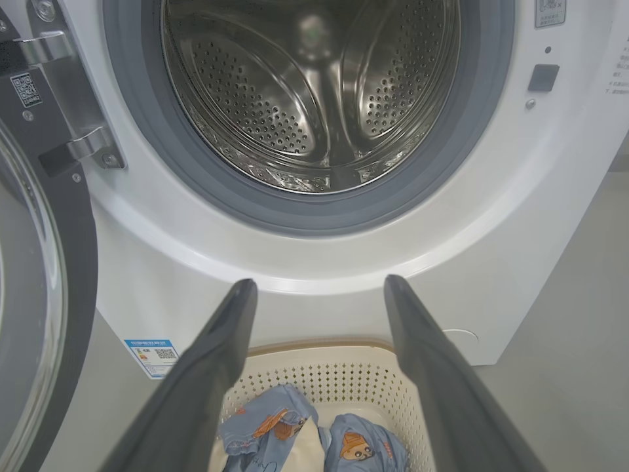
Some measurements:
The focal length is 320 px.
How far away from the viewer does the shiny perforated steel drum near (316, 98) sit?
60.3 centimetres

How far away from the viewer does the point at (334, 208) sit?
36.9 centimetres

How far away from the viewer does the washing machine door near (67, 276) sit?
25.5 centimetres

